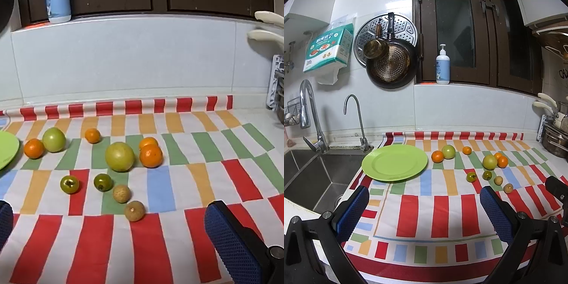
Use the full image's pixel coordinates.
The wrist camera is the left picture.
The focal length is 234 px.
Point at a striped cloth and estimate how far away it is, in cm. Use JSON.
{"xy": [98, 251], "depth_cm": 26.3}
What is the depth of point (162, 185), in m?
0.360
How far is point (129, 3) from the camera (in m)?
0.555
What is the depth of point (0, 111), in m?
0.611
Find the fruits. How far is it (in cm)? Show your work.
Position in the image: (119, 156)
Endpoints: (113, 143), (127, 171)
Size in the image = sqrt((127 - 113)^2 + (171 - 143)^2) = 31 px
Real size: about 5.4 cm
Depth = focal length * real size / size in the image = 234 * 5.4 / 31 = 40.8 cm
